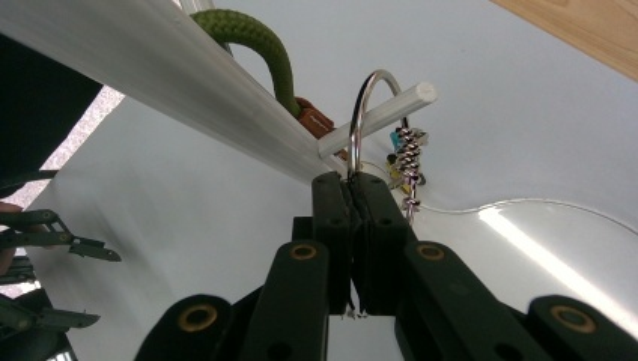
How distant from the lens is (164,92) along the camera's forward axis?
0.062 meters

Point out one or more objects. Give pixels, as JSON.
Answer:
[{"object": "green cord", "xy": [267, 51]}, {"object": "metal ring", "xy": [364, 113]}]

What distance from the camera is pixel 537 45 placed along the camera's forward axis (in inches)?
9.42

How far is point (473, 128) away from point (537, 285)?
4.51 inches

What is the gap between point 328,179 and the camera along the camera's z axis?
0.116 meters

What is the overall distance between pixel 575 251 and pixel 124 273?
382 millimetres

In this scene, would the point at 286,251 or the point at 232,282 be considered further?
the point at 232,282

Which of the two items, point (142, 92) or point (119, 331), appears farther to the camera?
point (119, 331)

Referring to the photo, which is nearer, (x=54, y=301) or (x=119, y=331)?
(x=119, y=331)

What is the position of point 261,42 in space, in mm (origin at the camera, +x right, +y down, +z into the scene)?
(-15, -35, 84)

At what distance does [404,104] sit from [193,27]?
0.062 metres

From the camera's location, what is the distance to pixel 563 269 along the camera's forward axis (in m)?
0.205

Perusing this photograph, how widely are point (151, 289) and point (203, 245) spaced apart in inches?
2.82

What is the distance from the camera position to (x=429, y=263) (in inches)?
2.64

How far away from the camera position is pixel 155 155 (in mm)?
340

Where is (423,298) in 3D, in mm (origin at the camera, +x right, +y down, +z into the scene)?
(20, 22, 61)

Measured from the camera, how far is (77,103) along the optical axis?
3.475 feet

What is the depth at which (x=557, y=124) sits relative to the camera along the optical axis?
0.227 metres
